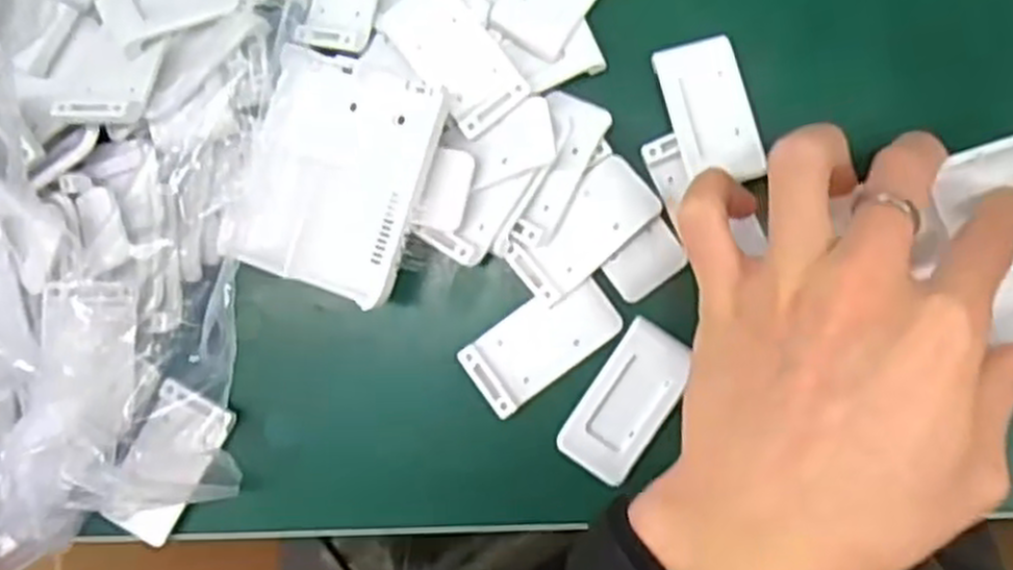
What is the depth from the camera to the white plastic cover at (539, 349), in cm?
29.8
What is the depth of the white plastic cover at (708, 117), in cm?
30.0
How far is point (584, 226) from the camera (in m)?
0.293
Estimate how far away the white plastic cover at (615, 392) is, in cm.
29.7
